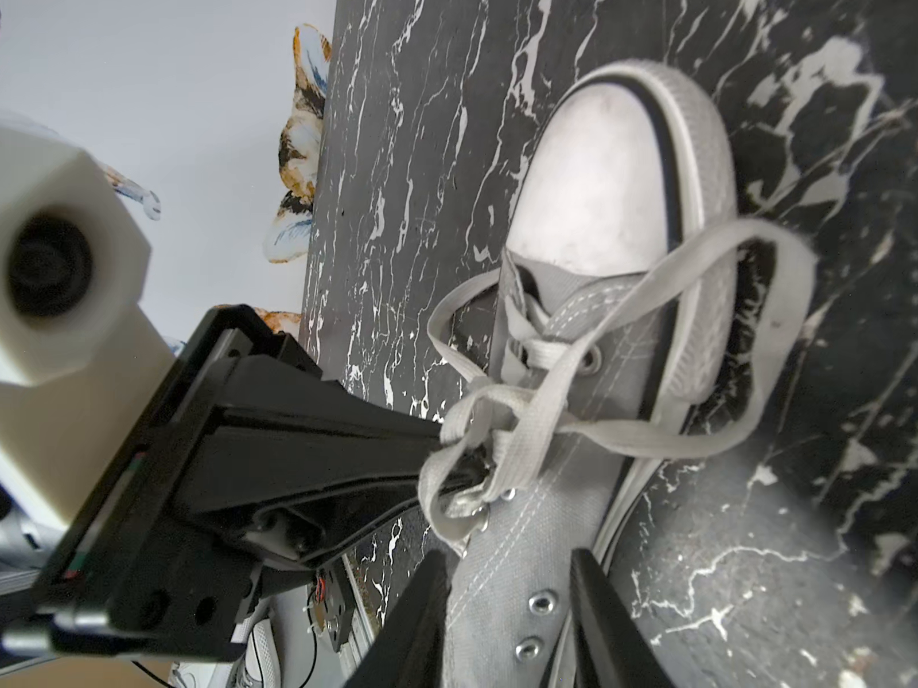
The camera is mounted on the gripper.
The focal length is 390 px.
Question: Left or right of the claw is the shoe at pixel (615, 276)?
Answer: right

Question: What is the depth gap between the gripper fingertips and the shoe at pixel (615, 276), along the approach direction only (cm)?
Answer: ~4.0 cm

